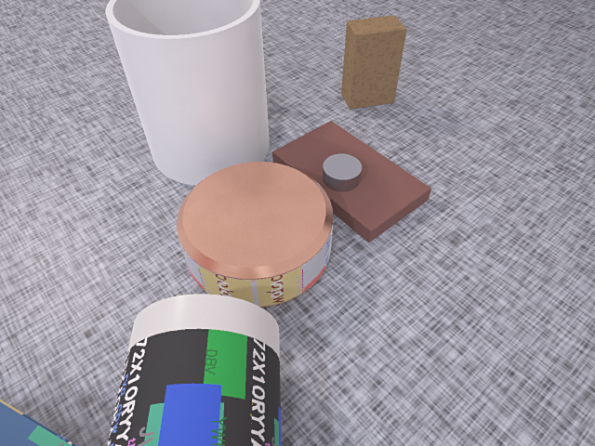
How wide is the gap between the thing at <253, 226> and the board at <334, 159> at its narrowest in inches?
0.4 in
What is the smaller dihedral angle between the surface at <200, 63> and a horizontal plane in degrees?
90°
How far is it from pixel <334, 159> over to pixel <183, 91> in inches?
4.0 in
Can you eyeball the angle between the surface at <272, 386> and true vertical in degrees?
21°
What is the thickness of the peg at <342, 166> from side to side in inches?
1.0 in
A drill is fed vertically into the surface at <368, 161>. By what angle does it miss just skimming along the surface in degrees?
90°
